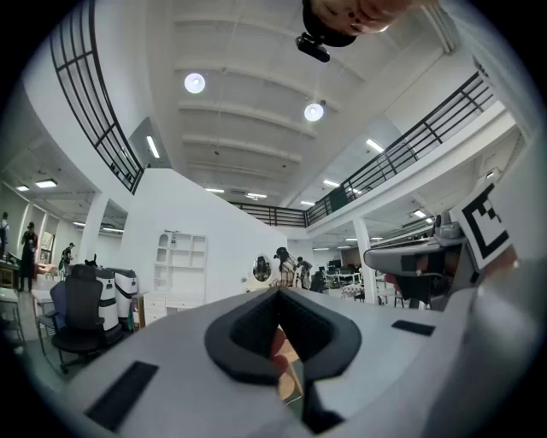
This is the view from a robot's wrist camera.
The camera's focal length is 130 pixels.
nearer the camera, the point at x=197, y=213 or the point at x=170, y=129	the point at x=197, y=213
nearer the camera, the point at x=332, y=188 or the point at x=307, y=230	the point at x=307, y=230
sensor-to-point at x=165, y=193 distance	2.43 meters
